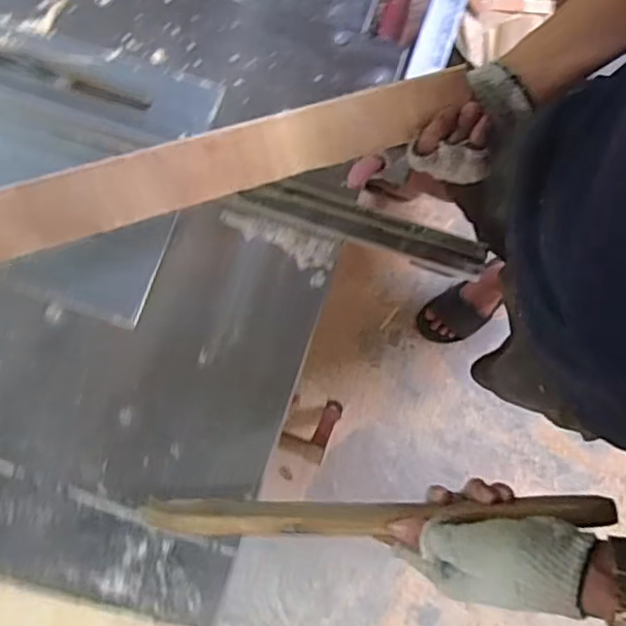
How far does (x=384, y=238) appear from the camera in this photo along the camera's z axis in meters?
0.665

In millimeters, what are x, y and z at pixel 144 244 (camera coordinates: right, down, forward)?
(-185, -82, 721)

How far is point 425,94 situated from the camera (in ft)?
1.600

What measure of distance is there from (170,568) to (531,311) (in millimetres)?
456

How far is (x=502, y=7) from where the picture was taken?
3.735 ft

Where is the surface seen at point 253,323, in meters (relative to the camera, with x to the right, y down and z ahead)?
(-0.064, 0.004, 0.725)

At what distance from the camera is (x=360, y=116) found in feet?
1.633

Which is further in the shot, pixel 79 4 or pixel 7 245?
pixel 79 4

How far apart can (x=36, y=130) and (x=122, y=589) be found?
0.494 metres

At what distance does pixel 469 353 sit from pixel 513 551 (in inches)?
36.62

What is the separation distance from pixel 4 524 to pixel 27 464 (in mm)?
59

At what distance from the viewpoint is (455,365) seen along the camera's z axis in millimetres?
1372

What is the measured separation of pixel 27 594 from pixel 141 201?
0.440m

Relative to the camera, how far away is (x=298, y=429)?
4.450 ft

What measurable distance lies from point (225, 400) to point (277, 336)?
0.282 ft

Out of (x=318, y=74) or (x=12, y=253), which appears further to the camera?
(x=318, y=74)

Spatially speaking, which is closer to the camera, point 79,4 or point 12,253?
point 12,253

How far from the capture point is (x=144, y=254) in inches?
28.40

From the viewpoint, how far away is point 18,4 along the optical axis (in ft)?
2.430

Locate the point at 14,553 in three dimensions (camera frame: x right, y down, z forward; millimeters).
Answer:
(-298, 232, 737)

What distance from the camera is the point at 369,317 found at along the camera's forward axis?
138.8 centimetres
